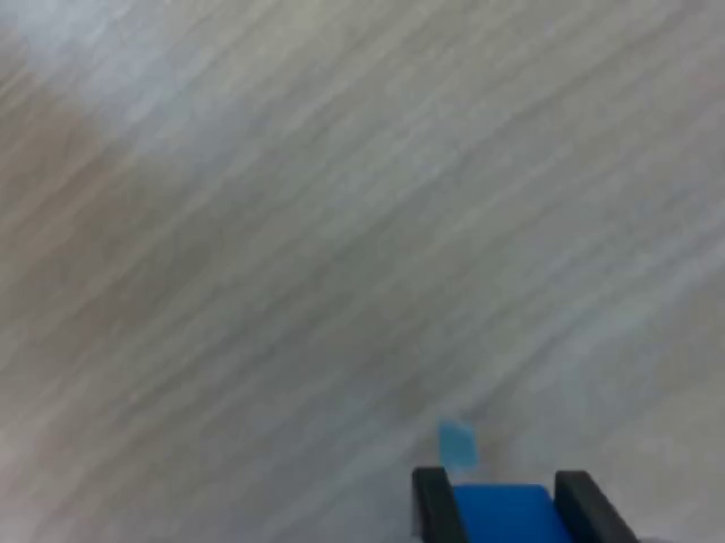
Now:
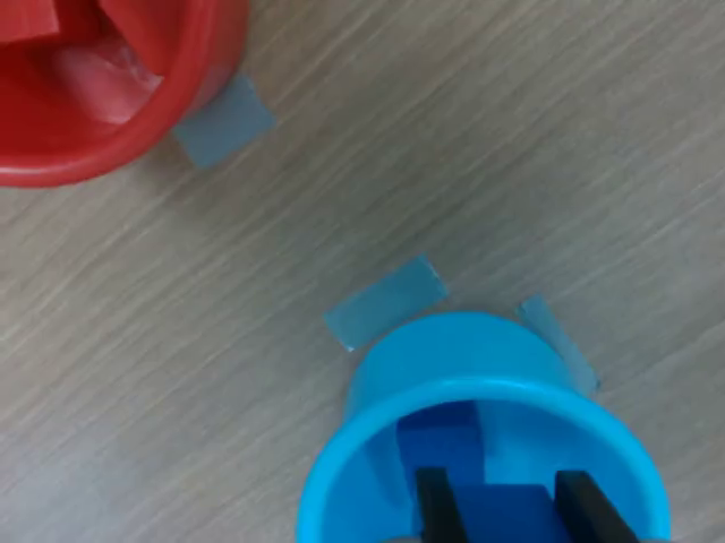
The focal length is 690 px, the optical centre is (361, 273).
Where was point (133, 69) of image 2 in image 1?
out of view
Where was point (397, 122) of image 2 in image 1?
out of view
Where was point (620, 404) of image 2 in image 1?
out of view
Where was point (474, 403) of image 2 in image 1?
out of view
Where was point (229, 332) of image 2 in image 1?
out of view
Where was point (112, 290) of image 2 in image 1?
out of view
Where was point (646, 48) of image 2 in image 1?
out of view
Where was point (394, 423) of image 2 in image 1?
out of view
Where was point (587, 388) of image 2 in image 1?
out of view
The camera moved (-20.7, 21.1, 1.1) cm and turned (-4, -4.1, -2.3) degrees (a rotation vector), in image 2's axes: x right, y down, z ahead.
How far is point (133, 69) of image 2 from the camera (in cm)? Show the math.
Same point in image 1: out of view, so can't triangulate
Depth by eye ≈ 22.1 cm
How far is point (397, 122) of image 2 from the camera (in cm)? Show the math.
Same point in image 1: out of view, so can't triangulate
Depth by eye ≈ 22.7 cm
